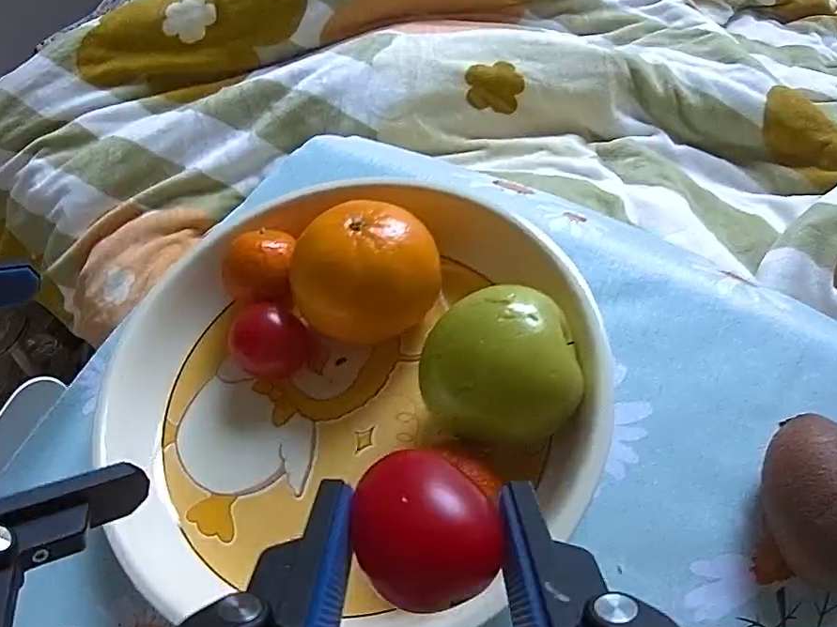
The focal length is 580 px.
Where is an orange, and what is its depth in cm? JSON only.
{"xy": [364, 276], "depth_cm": 20.3}
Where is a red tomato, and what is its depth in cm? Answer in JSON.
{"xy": [426, 534], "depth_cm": 10.0}
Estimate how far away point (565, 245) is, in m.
0.257
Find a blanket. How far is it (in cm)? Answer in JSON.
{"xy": [661, 76], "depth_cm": 53.3}
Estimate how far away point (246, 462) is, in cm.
21.9
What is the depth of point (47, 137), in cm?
62.5
